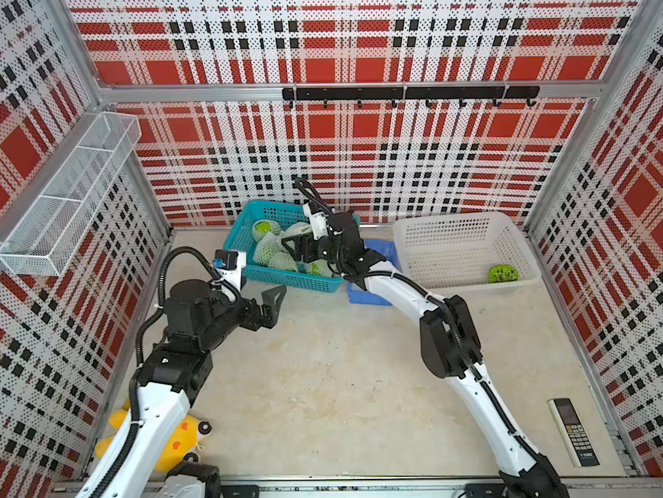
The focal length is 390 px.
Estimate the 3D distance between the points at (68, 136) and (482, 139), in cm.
99.5
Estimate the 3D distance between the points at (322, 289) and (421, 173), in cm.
45.4
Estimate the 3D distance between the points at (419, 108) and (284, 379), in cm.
74.6
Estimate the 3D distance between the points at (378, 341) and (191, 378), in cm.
55.0
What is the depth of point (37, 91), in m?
0.750
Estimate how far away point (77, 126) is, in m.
0.846
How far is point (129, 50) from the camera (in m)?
0.855
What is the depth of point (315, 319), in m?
1.034
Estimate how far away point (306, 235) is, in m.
0.924
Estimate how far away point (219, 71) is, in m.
0.892
